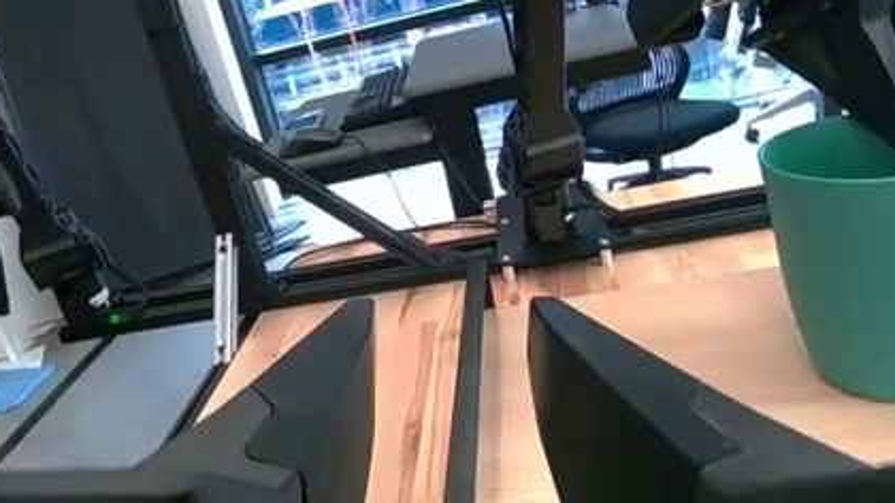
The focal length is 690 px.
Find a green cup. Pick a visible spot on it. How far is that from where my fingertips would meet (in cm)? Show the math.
Where the fingertips would meet: at (463, 326), depth ≈ 10.9 cm
Green cup: at (881, 214), depth ≈ 23.4 cm
Forward = object depth - fingertip depth = 23.4 - 10.9 = 12.5 cm
Right of the fingertips ≈ 15.5 cm
Down from the fingertips ≈ -1.7 cm
Total distance = sqrt(forward^2 + right^2 + down^2) = sqrt(12.5^2 + 15.5^2 + (-1.7)^2) = 20.0 cm
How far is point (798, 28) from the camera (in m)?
0.280
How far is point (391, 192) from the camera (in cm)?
126.3
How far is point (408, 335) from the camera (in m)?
0.718
